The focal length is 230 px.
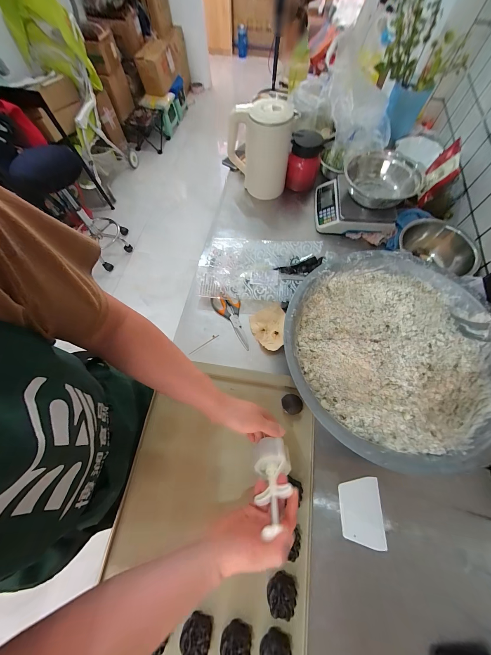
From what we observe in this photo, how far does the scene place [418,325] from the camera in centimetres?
55.3

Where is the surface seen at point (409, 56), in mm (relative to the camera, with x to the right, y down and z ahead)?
(500, -824, 714)

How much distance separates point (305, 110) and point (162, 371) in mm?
1084

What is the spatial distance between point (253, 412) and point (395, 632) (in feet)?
1.59

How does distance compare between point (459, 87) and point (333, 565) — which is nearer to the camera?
point (333, 565)

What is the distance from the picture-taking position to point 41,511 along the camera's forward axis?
250 mm

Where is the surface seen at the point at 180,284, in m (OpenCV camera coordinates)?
(-0.510, -0.335, 1.838)

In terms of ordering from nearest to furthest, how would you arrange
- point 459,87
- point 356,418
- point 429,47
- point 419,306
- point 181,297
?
point 356,418, point 419,306, point 429,47, point 459,87, point 181,297

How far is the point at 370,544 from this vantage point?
1.536ft

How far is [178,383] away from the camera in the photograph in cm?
37.7

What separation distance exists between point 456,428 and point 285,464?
1.246ft

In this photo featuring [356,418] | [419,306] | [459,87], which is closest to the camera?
[356,418]

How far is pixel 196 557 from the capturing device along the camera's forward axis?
330 mm

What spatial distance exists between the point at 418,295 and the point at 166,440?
69.9cm

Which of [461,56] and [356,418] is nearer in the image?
[356,418]

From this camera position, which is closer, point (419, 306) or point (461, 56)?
point (419, 306)

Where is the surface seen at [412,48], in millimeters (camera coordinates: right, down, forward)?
(494, -827, 694)

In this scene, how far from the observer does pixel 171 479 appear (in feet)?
1.67

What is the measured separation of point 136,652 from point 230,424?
9.94 inches

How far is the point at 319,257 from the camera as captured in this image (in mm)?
699

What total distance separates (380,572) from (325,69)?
136.9 centimetres

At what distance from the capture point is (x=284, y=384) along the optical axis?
0.57 meters

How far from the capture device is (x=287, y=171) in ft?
2.75
